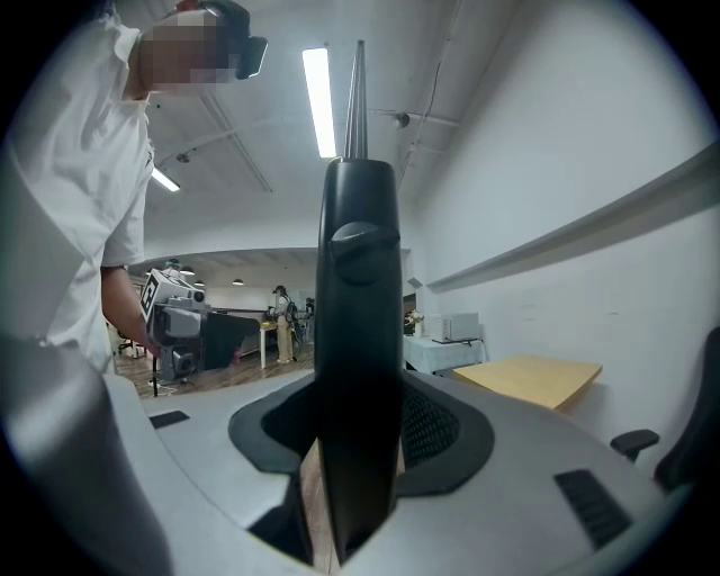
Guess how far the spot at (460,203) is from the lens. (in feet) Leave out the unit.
5.7
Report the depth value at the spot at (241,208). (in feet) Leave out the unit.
9.8
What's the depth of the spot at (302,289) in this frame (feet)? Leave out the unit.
17.8
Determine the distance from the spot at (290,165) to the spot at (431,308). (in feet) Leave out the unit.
11.5
